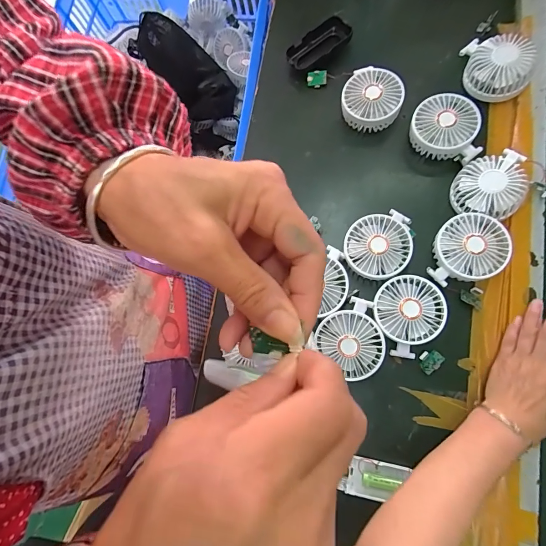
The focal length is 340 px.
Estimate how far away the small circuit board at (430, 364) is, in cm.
44.7
